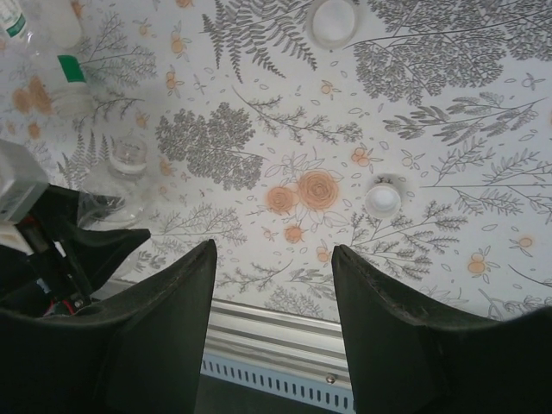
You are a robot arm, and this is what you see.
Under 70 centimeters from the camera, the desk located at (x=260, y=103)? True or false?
True
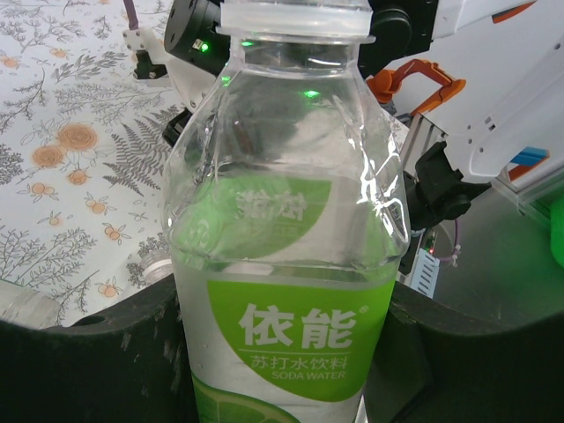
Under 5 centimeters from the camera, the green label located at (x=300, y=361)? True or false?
False
